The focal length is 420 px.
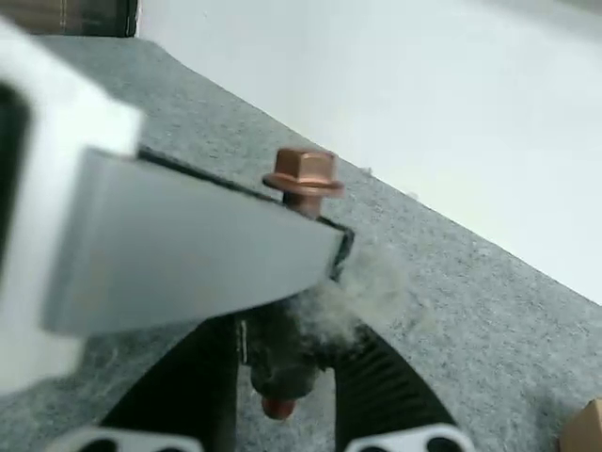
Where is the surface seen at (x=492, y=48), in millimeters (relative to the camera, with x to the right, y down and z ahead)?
(167, -164, 394)

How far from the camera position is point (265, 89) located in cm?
56.0

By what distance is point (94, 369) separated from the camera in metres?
0.213

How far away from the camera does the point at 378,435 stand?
79 mm

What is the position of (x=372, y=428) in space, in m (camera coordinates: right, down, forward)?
(0.011, 0.038, 0.081)

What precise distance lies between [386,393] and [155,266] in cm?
5.5

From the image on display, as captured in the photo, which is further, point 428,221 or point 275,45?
point 275,45

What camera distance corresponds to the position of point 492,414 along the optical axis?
0.865 ft

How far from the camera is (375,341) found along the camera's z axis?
0.107 metres

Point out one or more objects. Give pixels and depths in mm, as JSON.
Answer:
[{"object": "bolt", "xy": [303, 174], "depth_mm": 96}, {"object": "black sleeve", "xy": [282, 363], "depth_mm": 111}]

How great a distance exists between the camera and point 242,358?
112 mm

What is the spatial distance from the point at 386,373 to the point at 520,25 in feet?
1.272

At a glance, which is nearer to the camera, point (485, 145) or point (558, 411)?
point (558, 411)

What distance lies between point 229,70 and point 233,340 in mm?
544

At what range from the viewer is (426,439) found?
0.074 meters

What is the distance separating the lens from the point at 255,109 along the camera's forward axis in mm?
581

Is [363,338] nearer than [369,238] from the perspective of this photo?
Yes

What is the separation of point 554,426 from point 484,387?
47 millimetres
